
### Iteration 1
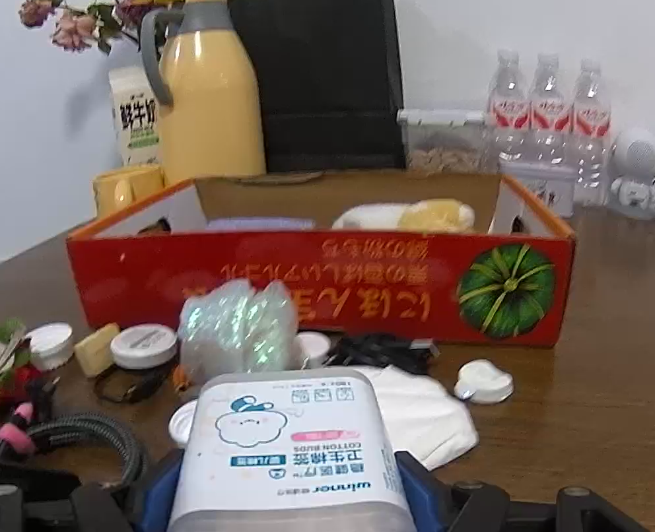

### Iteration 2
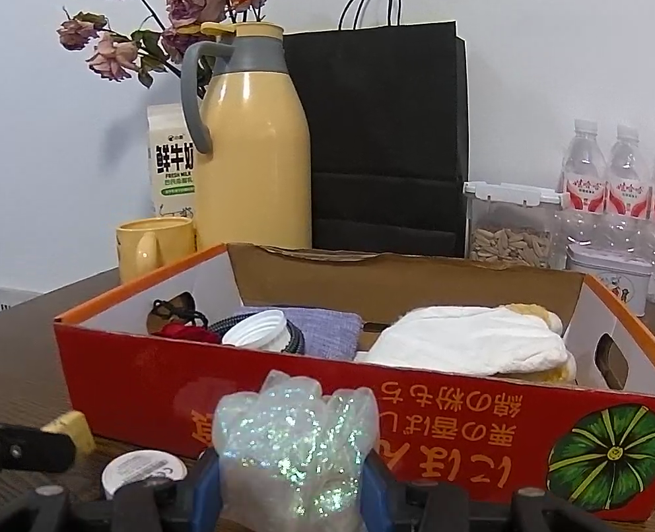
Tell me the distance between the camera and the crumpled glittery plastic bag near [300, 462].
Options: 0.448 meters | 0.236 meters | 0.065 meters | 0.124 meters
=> 0.124 meters
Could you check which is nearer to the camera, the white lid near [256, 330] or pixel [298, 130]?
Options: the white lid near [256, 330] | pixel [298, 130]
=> the white lid near [256, 330]
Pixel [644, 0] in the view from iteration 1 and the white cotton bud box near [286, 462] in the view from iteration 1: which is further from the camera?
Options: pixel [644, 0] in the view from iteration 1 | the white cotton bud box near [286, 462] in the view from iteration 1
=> pixel [644, 0] in the view from iteration 1
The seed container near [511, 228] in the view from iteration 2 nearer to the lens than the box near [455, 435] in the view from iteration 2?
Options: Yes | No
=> No
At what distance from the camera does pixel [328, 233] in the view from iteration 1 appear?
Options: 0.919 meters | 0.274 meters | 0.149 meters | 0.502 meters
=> 0.274 meters
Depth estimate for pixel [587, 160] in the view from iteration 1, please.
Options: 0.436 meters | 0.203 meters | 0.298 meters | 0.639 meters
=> 0.639 meters
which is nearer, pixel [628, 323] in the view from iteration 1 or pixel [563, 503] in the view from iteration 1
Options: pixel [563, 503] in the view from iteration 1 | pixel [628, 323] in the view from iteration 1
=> pixel [563, 503] in the view from iteration 1
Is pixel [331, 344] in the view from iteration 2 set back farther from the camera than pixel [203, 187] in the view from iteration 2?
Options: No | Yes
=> No
